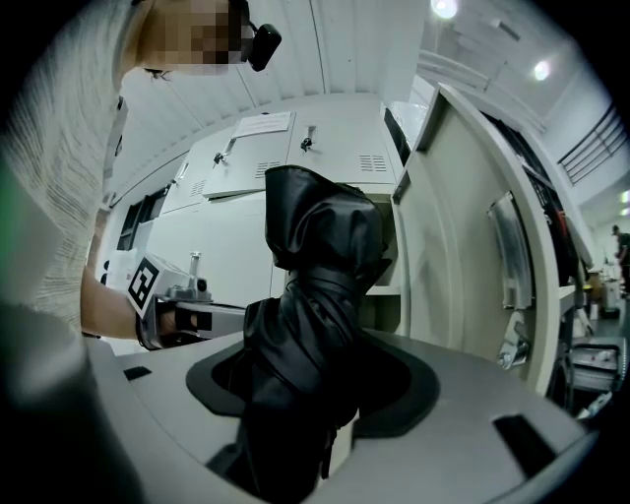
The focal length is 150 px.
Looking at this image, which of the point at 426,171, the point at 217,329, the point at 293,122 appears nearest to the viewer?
the point at 217,329

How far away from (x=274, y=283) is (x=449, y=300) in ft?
0.95

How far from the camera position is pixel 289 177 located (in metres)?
0.10

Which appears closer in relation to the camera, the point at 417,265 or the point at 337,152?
the point at 417,265

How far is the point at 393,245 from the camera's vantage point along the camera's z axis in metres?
0.44

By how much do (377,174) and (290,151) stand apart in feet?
0.83

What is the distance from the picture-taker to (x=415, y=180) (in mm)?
200

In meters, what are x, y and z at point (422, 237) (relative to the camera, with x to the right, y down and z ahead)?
(0.167, -0.023, 0.201)

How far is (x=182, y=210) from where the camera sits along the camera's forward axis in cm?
40.3

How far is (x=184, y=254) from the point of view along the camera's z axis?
0.34 m

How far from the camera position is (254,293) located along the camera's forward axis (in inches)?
11.53

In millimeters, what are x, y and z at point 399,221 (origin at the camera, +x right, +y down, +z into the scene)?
(178, -64, 287)

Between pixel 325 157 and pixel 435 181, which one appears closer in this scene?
pixel 435 181

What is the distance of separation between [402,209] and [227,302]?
0.42 metres

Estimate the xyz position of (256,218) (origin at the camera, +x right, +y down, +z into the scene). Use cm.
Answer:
(-14.0, -8.2, 33.8)

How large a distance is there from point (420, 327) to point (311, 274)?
0.22 m

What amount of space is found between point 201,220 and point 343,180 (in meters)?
0.41

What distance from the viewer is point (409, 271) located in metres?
0.25

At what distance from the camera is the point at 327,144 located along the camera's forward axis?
1.217ft

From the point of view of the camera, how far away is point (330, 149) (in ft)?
1.20

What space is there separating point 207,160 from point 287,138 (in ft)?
1.14

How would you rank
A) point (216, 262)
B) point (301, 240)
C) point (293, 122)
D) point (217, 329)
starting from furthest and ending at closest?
1. point (293, 122)
2. point (216, 262)
3. point (217, 329)
4. point (301, 240)

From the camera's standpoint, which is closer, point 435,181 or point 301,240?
point 301,240
